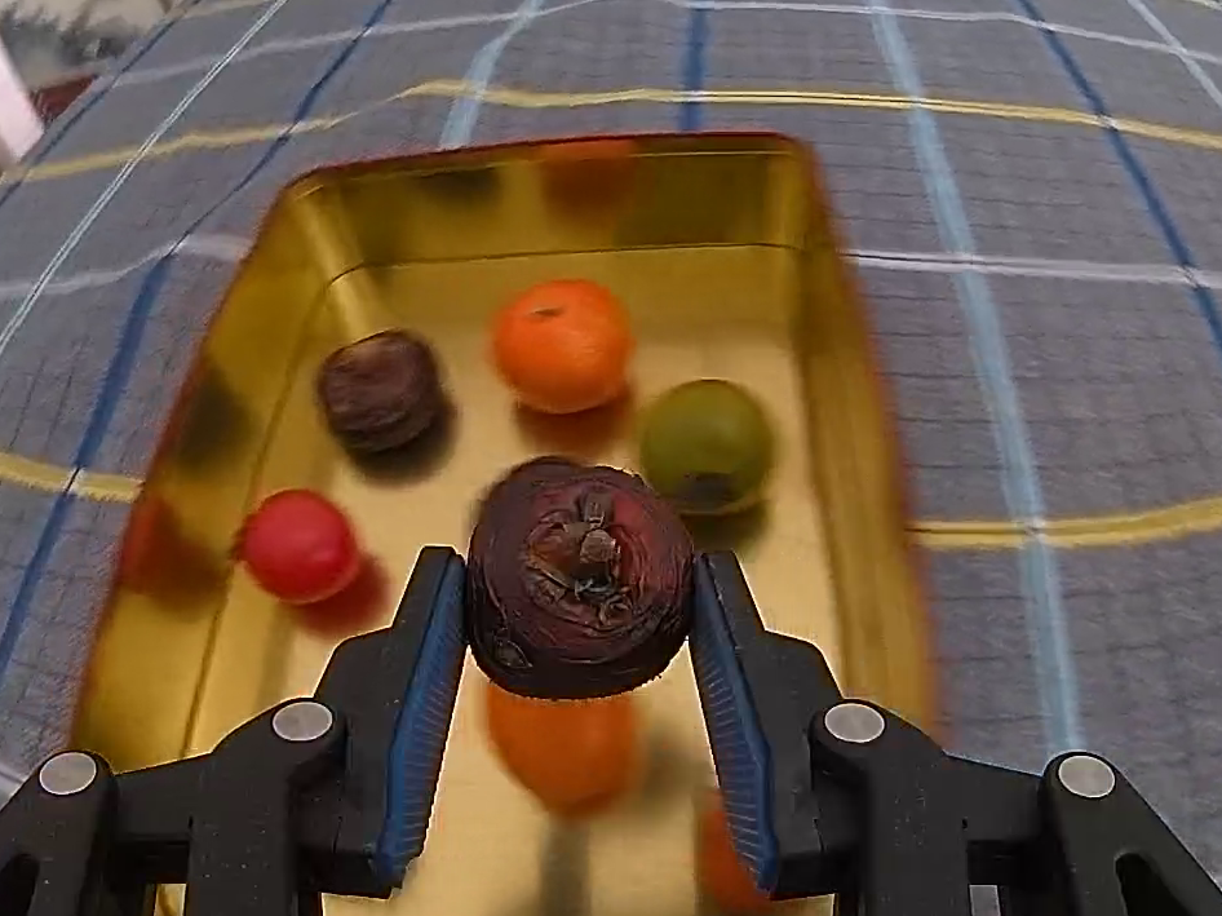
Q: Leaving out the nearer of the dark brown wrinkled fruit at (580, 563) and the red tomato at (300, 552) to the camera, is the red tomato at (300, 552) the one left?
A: yes
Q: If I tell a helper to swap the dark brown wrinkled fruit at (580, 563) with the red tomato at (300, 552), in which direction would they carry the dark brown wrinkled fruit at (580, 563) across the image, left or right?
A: left
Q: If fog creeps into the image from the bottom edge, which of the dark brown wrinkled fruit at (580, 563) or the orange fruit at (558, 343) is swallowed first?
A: the dark brown wrinkled fruit
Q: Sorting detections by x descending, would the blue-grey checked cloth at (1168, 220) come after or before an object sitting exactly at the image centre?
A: before
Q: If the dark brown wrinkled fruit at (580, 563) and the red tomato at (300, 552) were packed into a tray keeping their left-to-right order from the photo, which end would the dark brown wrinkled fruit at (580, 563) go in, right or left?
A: right
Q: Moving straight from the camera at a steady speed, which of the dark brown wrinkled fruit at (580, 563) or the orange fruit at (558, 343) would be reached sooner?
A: the dark brown wrinkled fruit
